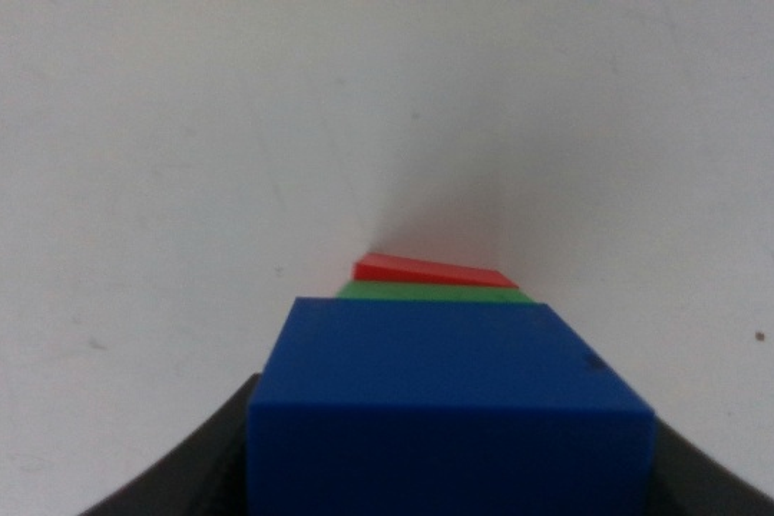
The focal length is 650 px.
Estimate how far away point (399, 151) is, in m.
0.23
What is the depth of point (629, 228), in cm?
23.4
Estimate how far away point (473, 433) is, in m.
0.09
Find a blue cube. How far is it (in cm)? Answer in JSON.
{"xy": [439, 409], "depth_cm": 8.5}
